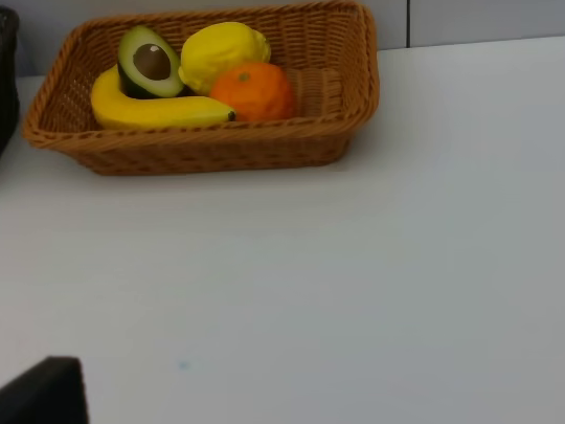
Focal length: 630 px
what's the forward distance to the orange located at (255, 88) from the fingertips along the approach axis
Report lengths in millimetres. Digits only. 437
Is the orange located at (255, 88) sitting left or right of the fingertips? left
